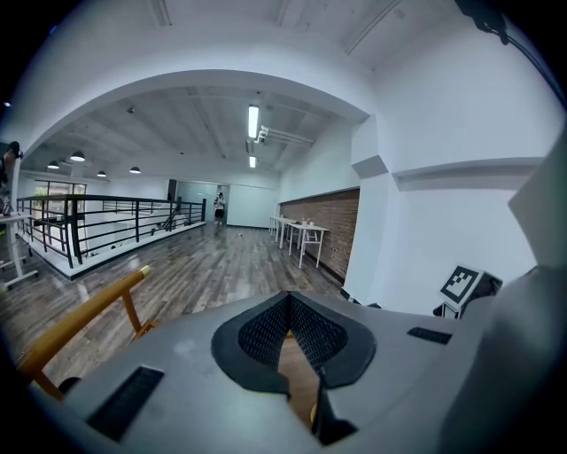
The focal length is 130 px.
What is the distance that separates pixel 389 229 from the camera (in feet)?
3.674

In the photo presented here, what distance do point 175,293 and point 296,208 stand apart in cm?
367.1

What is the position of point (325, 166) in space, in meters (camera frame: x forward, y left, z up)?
(2.399, -0.749, 1.162)

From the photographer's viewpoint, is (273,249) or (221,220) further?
(221,220)

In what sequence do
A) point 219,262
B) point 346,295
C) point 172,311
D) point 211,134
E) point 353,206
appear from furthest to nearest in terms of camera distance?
point 211,134, point 219,262, point 353,206, point 346,295, point 172,311

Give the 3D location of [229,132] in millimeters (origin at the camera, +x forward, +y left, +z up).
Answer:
(3478, 1751, 2916)

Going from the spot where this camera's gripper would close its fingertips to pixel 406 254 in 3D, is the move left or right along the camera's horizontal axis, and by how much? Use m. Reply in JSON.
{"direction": "right", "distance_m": 1.141}

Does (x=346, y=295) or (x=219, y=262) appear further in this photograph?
(x=219, y=262)

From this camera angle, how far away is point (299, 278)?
193.7 cm

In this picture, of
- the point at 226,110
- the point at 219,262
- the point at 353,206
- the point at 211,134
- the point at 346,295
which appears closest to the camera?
the point at 346,295

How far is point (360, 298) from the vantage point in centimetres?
127.5

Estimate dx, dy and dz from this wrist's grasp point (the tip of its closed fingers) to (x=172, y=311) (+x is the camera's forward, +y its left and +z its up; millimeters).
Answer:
(757, 1034, -712)

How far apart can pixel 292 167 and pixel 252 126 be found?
2.160 meters

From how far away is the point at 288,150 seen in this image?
12.966 ft

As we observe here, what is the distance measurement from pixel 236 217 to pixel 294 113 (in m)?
4.494

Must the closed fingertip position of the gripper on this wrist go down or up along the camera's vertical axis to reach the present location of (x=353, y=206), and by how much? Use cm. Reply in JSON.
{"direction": "up", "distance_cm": 35.1}

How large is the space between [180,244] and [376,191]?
376.2 cm

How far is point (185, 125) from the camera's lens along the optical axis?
9.406 ft

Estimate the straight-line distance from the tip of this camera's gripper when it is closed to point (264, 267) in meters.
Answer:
2.243

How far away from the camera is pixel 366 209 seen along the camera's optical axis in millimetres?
1349

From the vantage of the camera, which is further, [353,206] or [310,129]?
[310,129]

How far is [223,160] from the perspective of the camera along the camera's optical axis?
507.9cm

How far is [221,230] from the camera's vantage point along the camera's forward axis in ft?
15.858

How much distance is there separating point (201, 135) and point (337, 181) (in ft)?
14.936

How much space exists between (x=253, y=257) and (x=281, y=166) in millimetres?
4276

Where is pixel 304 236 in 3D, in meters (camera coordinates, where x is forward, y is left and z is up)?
(2.271, -0.304, -0.165)

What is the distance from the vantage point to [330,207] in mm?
2388
